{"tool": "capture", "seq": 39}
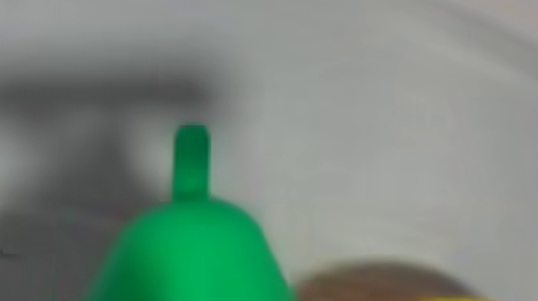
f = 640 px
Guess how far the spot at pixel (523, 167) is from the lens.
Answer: 46 cm
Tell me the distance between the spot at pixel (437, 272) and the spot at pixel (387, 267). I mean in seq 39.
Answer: 4 cm
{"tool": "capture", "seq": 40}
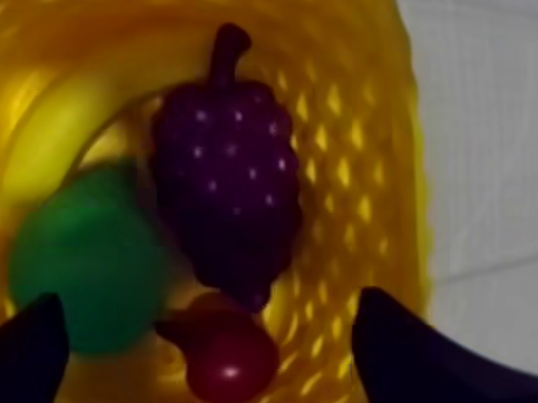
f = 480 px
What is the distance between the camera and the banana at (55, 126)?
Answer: 18 cm
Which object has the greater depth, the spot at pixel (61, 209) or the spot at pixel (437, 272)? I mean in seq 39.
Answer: the spot at pixel (437, 272)
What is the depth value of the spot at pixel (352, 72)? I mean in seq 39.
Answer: 43 cm
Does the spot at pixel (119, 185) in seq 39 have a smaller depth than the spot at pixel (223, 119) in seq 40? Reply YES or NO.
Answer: NO
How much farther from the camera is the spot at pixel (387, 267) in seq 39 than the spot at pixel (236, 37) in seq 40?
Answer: 22 cm
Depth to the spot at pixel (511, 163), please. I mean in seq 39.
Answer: 46 cm
